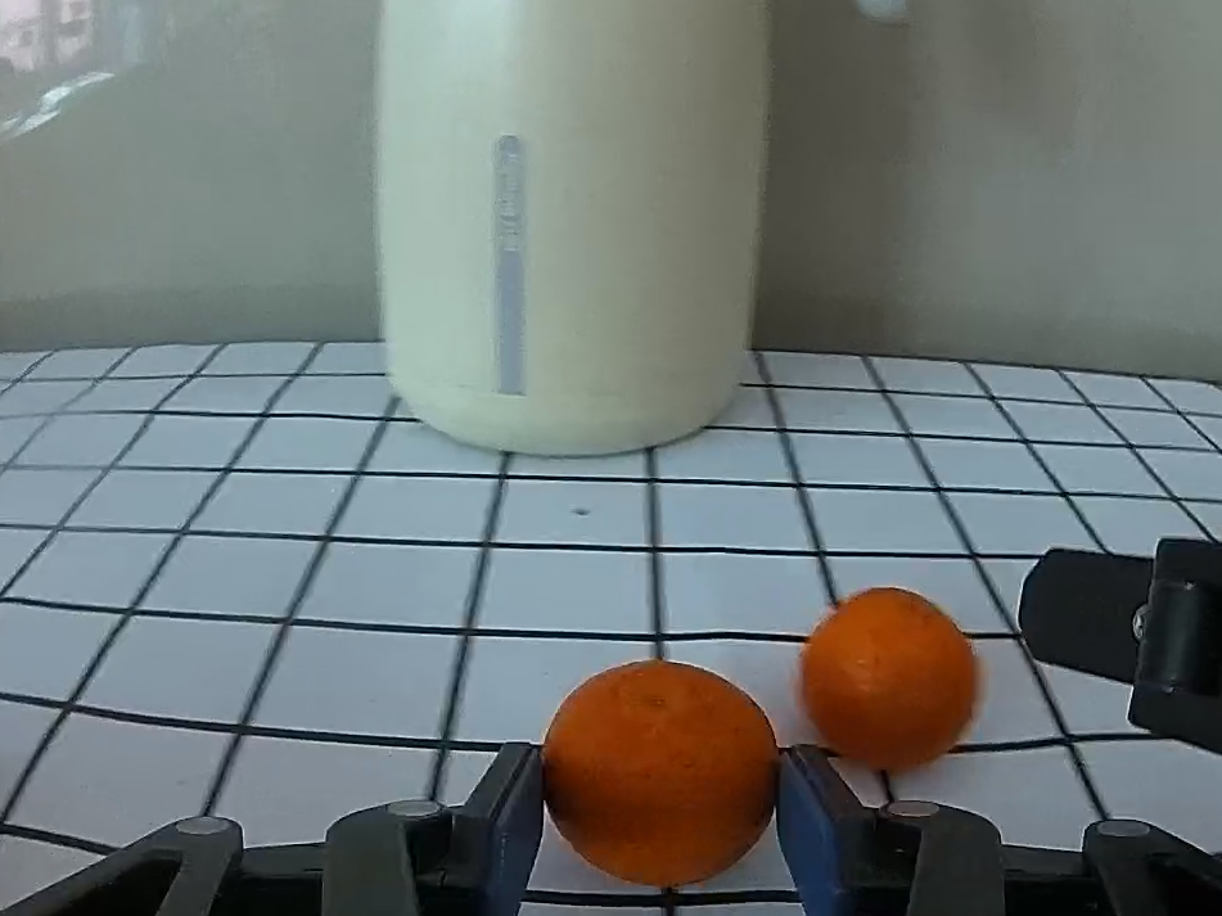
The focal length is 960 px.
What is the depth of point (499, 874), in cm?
10.0
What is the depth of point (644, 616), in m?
0.242
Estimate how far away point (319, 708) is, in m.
0.205
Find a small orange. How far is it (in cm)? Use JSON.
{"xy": [659, 759], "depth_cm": 13.4}
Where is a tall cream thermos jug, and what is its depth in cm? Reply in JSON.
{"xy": [573, 35], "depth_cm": 24.3}
